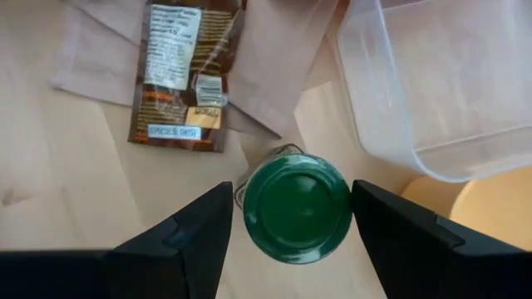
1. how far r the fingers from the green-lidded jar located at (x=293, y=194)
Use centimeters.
0.3cm.
